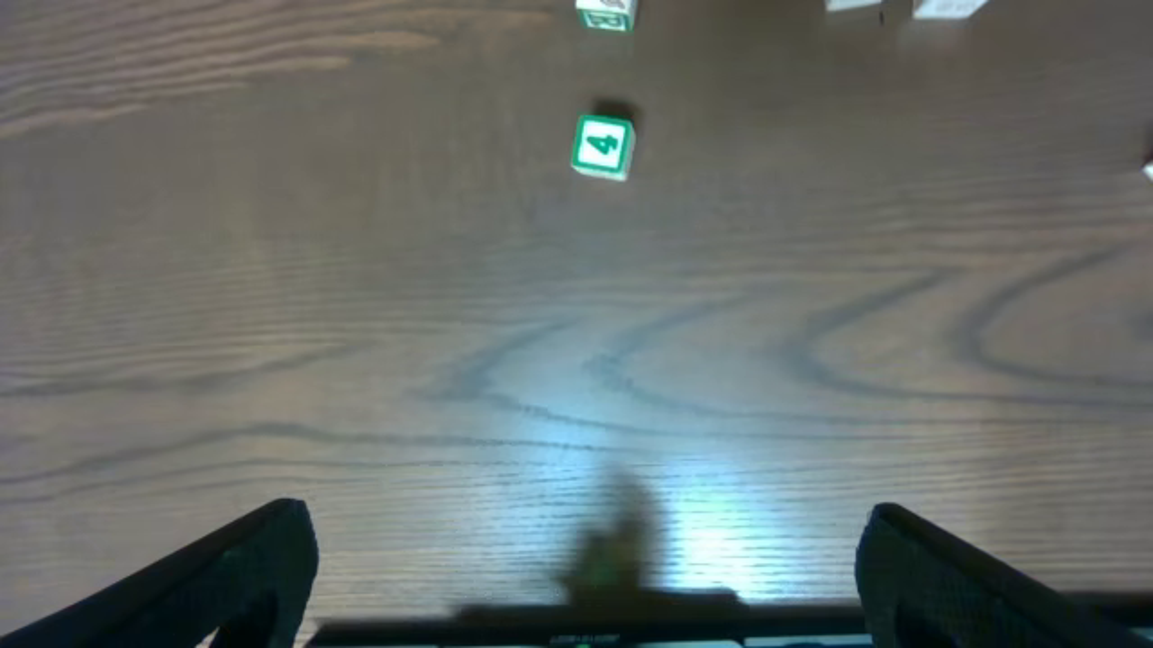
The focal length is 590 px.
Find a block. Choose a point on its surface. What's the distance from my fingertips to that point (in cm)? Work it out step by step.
Where the fingertips would meet: pixel (575, 532), depth ≈ 9.5 cm
Block: pixel (606, 137), depth ≈ 32.3 cm
Ahead = object depth - fingertip depth = 32.3 - 9.5 = 22.8 cm
Right of the fingertips ≈ 1.5 cm
Down from the fingertips ≈ -13.7 cm
Total distance = √(ahead² + right² + down²) = √(22.8² + 1.5² + (-13.7)²) = 26.6 cm
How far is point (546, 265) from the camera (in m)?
0.37
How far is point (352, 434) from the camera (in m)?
0.41
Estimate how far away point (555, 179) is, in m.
0.36
